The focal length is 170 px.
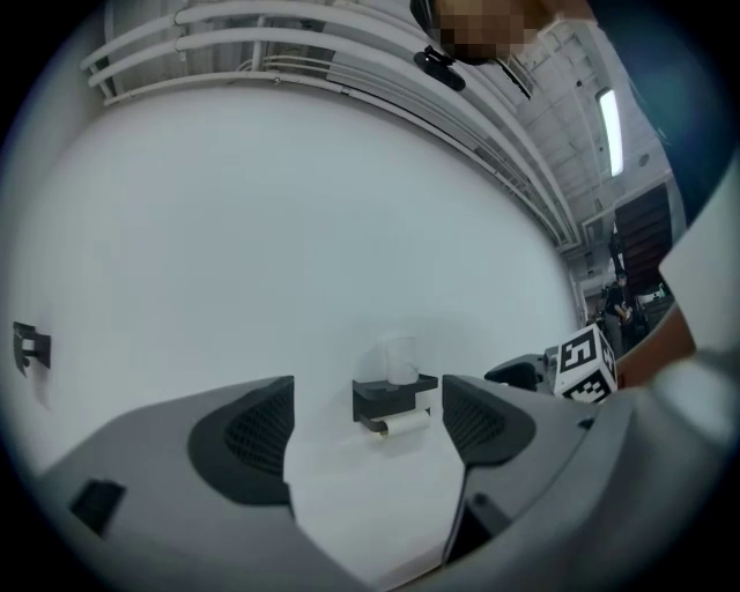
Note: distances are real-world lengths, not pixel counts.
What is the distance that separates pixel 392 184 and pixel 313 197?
0.319 meters

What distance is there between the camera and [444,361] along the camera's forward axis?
18.48 inches

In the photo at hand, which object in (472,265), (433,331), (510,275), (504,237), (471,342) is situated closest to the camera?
(433,331)

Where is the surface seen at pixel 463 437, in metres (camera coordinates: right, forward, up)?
(0.044, 0.062, -0.067)

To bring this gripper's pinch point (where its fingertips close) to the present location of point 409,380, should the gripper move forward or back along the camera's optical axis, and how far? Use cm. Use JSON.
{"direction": "forward", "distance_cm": 23.3}

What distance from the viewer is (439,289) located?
20.98 inches

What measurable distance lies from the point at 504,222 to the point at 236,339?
1554mm

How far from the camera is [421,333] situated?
1.512ft

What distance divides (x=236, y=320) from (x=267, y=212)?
0.270 metres

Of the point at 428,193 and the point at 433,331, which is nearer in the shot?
the point at 433,331

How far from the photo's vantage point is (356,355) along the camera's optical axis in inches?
14.79

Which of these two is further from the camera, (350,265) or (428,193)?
(428,193)

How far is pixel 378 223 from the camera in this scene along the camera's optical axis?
0.502m

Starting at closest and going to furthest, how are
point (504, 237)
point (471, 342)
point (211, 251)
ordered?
point (211, 251) → point (471, 342) → point (504, 237)

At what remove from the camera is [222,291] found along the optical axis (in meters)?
0.294

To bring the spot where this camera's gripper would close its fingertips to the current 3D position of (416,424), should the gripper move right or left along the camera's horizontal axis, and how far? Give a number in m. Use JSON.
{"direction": "right", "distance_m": 0.085}

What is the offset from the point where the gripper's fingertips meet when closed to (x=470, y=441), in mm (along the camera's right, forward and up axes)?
(36, -54, -11)

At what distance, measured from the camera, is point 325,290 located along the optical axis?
0.385 meters

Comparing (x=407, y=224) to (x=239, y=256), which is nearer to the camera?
(x=239, y=256)

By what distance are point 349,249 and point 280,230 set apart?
0.178 m

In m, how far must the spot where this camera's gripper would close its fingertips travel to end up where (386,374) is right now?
0.303

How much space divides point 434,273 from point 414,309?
15.6 cm

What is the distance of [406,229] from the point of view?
543 mm

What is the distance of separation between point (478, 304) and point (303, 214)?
2.185ft

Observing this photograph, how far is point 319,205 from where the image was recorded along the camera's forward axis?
437 mm

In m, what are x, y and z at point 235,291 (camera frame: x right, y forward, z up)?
(-0.276, 0.306, 0.006)

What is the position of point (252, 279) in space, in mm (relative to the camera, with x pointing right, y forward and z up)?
(-246, 326, 33)
